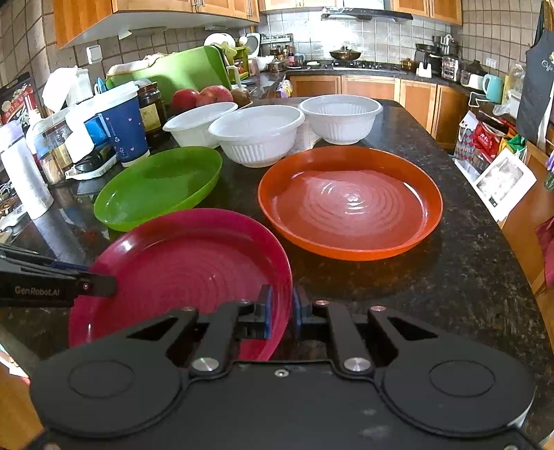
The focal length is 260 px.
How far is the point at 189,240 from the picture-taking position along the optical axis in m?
0.210

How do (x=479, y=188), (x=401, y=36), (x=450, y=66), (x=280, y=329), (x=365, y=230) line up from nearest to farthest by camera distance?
(x=280, y=329) → (x=365, y=230) → (x=479, y=188) → (x=450, y=66) → (x=401, y=36)

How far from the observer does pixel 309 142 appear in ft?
1.317

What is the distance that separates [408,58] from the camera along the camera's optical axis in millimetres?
2356

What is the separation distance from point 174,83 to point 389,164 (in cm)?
67.4

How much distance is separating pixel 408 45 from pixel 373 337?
3.414 meters

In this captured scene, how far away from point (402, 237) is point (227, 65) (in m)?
0.691

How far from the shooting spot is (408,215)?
0.240 meters

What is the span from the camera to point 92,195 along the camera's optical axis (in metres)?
0.354

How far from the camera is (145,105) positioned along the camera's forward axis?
414 mm

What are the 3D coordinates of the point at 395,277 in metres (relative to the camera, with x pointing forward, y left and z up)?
(0.190, -0.089, -0.040)

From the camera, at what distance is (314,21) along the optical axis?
2.266m

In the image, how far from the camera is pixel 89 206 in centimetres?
32.9

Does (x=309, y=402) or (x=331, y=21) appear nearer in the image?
(x=309, y=402)

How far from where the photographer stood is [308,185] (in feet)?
0.966

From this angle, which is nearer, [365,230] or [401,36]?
[365,230]

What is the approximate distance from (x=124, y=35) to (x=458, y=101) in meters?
2.945

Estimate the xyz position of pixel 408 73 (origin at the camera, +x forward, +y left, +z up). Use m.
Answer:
(2.115, -1.305, 1.605)

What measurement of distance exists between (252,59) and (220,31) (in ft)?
1.624

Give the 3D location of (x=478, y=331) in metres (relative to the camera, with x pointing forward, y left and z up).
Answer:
(0.140, -0.144, -0.077)

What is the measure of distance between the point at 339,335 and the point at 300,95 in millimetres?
2698

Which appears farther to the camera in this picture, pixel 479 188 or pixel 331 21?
pixel 331 21

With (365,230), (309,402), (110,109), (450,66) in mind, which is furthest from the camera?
(450,66)
